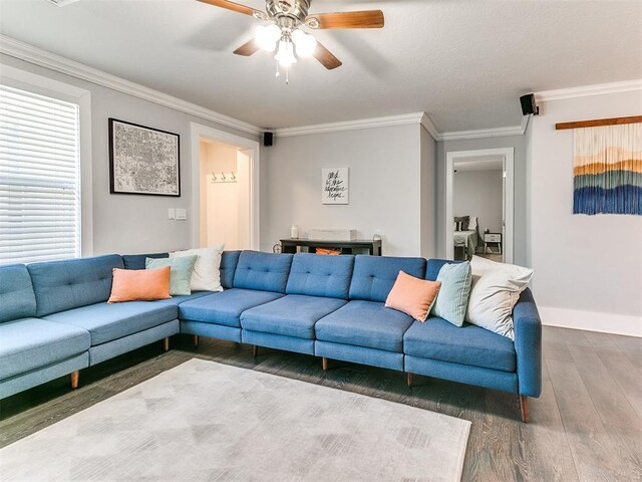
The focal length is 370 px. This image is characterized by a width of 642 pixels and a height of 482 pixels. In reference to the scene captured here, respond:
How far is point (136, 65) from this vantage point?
321 centimetres

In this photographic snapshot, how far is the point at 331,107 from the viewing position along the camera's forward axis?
174 inches

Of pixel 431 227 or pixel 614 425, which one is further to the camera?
pixel 431 227

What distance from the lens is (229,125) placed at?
4.97 meters

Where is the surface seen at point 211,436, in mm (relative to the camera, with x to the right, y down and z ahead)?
(-585, 1039, 1948)

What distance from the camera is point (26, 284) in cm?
265

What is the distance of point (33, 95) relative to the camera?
2.94 metres

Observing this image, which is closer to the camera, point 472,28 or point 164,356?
point 472,28

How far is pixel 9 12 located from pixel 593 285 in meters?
5.41

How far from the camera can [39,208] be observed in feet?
9.87

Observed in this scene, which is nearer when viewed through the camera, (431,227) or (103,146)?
(103,146)

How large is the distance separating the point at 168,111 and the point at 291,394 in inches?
131

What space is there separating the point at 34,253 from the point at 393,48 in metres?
3.31

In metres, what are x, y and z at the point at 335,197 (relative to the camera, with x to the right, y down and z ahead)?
(0.21, -0.63, 5.27)

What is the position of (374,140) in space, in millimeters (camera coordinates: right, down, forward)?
(733, -1378, 5000)

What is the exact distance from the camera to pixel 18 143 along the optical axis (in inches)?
113

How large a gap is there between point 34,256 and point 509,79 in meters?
4.49

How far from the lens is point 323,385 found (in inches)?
101

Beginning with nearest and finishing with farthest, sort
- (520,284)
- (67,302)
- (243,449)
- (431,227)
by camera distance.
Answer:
(243,449) < (520,284) < (67,302) < (431,227)

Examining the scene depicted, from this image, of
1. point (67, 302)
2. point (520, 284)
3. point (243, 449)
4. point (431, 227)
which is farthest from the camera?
point (431, 227)

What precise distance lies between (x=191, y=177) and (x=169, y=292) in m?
1.61

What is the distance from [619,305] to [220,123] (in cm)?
500

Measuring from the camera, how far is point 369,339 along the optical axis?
245 centimetres
